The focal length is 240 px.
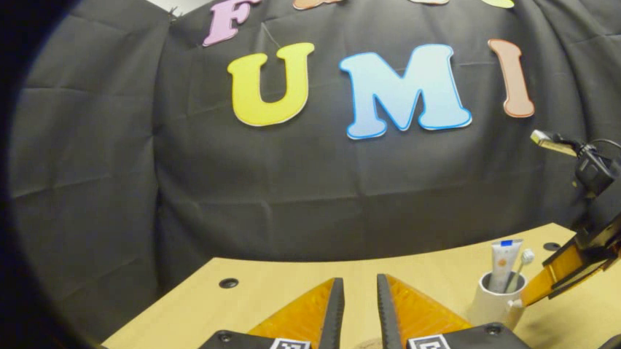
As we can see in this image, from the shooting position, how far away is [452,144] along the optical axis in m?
0.65

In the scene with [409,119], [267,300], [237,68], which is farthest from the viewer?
[237,68]

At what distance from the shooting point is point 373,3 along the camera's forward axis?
71.2 cm

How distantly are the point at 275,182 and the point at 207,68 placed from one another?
0.66 m

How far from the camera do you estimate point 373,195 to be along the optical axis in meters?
0.72

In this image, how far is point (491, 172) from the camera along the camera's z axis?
2.029 feet

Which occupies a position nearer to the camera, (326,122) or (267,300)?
(267,300)

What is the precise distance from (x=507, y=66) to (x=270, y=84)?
3.026ft

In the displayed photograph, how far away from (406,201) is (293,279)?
443mm

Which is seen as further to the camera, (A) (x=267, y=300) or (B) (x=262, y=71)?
(B) (x=262, y=71)

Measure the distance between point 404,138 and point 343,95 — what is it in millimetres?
264

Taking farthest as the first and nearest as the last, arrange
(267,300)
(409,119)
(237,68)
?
(237,68) → (409,119) → (267,300)

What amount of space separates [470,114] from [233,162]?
86.2cm

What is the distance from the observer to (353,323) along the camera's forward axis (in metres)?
0.38

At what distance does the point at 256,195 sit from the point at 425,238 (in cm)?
60.0

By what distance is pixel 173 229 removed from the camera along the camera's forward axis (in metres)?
0.91

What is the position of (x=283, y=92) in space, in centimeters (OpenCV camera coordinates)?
(-10.5, -33.2, 78.8)

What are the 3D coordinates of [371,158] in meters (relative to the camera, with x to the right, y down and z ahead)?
(0.192, -0.058, 0.720)

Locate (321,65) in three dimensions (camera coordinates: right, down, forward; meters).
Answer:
(0.025, -0.445, 0.757)

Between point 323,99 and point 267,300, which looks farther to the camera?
point 323,99

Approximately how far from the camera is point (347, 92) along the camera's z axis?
73.6 cm

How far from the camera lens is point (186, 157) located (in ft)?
2.90

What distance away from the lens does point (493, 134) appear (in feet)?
2.01
